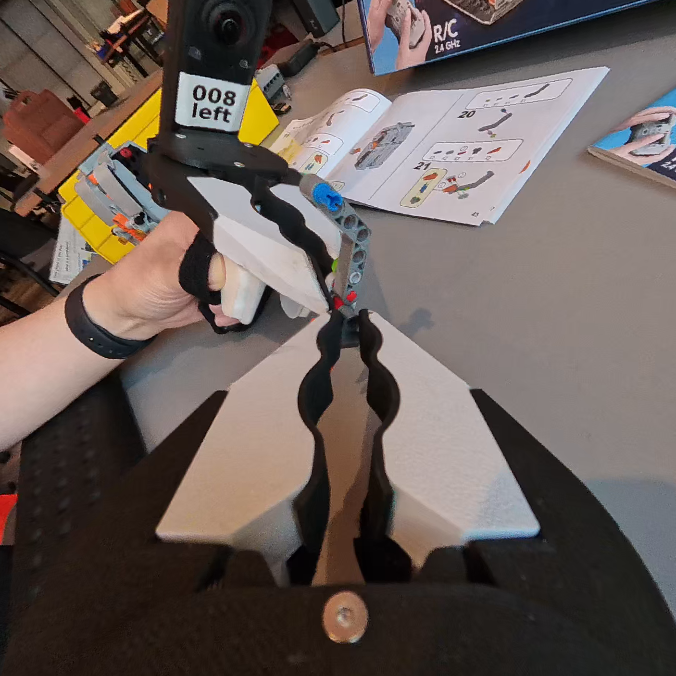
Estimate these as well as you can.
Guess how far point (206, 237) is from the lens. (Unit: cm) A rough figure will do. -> About 18 cm from the camera.
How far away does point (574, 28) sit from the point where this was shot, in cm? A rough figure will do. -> 27 cm from the camera.
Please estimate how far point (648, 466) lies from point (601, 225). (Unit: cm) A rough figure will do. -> Close to 11 cm.
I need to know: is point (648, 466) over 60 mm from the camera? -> Yes
